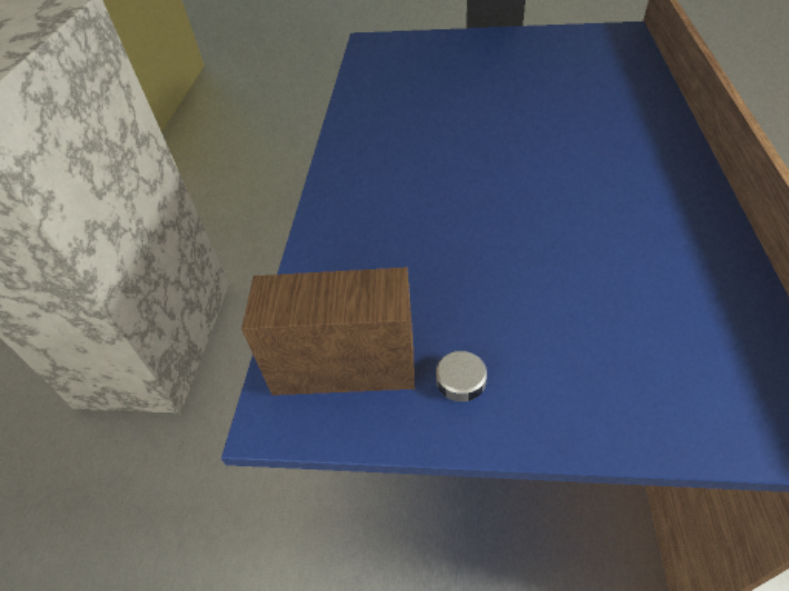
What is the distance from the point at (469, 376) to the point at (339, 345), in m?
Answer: 0.225m
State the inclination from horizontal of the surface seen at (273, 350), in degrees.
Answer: 90°
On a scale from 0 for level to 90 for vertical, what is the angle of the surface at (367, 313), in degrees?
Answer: 0°
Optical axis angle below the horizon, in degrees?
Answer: 48°
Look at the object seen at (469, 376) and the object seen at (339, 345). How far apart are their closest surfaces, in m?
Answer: 0.037m
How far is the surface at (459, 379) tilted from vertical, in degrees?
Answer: 90°
